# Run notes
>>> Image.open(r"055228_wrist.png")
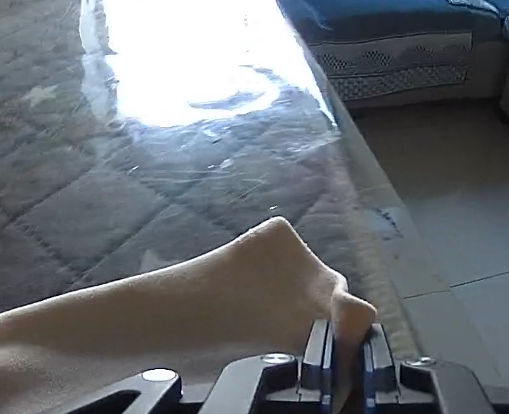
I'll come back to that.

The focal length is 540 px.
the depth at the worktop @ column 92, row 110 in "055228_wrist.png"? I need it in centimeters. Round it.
29 centimeters
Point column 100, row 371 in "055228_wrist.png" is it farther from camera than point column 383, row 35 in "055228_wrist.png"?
No
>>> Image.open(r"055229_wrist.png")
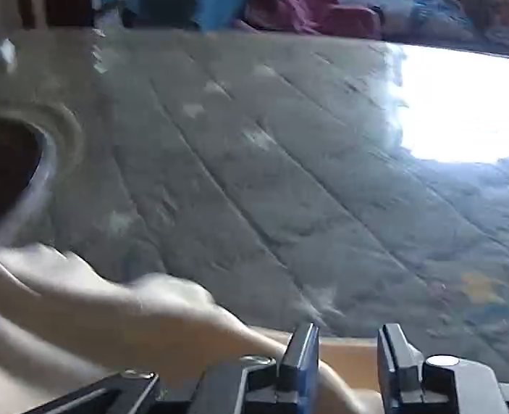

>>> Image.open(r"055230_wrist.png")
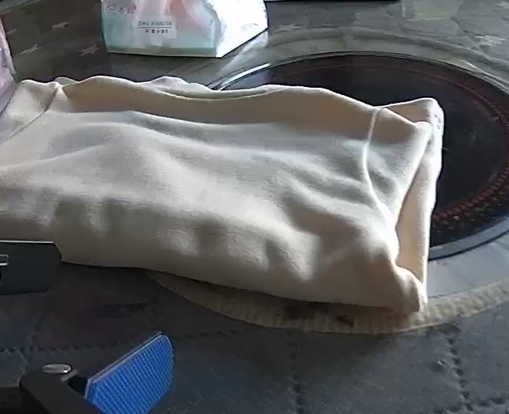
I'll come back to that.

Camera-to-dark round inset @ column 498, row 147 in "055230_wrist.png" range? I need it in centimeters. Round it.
29 centimeters
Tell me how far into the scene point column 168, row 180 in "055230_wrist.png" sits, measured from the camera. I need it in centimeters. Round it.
25 centimeters
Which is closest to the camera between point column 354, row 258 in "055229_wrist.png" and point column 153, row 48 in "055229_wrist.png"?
Point column 354, row 258 in "055229_wrist.png"
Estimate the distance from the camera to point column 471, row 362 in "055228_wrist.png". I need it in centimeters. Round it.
16 centimeters
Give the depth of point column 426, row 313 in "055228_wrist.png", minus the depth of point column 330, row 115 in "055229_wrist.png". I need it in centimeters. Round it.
-20 centimeters
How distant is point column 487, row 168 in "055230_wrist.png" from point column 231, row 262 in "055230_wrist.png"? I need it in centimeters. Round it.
16 centimeters
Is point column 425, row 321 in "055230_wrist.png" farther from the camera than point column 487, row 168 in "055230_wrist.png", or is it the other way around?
Point column 487, row 168 in "055230_wrist.png"
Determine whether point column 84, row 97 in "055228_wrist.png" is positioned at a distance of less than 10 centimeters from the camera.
No
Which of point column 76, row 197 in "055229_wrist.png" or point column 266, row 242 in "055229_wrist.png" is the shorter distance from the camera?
Point column 266, row 242 in "055229_wrist.png"
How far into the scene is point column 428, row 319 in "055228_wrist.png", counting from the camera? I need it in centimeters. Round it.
18 centimeters
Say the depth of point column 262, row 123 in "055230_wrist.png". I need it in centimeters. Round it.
30 centimeters
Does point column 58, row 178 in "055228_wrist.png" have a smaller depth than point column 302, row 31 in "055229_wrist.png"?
Yes
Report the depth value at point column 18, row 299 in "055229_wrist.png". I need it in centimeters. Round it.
22 centimeters
